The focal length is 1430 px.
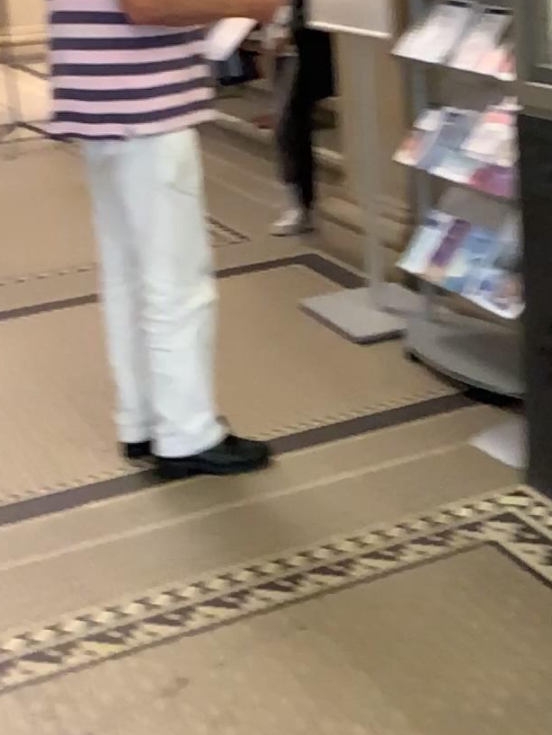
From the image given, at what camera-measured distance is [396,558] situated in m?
3.17

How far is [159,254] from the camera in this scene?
3571 millimetres

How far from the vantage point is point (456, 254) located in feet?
13.6

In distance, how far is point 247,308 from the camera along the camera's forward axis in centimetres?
495

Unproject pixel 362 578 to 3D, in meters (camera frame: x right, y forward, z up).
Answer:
(0.19, 3.10, -0.45)

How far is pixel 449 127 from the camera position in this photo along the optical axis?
13.6 feet

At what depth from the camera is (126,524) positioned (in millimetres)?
3460

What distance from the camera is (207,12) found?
3288 mm

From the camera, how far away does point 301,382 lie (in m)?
4.25

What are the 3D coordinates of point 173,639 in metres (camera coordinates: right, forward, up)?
(-0.20, 2.94, -0.54)

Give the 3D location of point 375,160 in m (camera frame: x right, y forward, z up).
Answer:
(0.31, 4.45, 0.65)

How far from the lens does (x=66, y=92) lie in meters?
3.35
